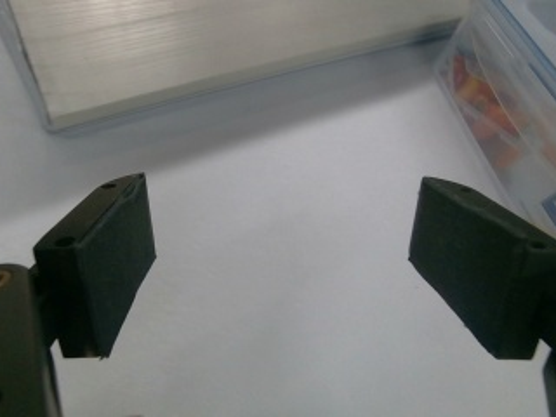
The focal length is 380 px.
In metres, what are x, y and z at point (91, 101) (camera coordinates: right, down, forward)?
(-0.107, -0.061, 0.209)

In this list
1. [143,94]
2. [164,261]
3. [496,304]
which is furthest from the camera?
[143,94]

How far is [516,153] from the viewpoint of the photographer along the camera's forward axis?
0.767 ft

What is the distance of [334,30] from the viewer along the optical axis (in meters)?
0.287

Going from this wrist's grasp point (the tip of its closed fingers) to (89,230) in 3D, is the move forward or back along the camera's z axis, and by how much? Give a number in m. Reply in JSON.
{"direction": "back", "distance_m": 0.034}

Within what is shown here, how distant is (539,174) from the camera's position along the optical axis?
22.0 centimetres

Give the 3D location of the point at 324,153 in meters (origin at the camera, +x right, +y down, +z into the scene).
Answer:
(0.028, -0.034, 0.239)

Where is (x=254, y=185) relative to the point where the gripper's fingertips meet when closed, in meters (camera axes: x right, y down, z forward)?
(-0.012, -0.009, 0.108)

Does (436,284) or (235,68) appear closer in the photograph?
(436,284)

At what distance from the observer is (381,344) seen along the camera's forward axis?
0.183 m

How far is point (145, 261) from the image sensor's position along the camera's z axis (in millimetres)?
100

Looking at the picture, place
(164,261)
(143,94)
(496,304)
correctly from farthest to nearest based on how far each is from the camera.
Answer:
(143,94), (164,261), (496,304)

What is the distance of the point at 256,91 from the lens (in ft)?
0.841

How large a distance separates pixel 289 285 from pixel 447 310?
8.4 cm

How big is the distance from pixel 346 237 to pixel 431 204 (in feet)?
0.354

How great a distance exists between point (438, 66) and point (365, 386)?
244 mm

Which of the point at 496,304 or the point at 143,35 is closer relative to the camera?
the point at 496,304

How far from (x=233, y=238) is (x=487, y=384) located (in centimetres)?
14.0

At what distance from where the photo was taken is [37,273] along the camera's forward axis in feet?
0.231

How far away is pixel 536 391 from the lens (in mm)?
186

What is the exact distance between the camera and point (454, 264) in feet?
0.317

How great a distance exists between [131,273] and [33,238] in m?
0.116

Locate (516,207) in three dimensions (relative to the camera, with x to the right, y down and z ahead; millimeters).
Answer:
(147, -1, 240)

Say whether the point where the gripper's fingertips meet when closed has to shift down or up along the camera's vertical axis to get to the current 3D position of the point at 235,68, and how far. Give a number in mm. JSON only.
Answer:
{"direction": "up", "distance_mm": 87}

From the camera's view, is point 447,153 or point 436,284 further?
point 447,153

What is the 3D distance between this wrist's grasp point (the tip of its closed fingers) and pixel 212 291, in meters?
0.089
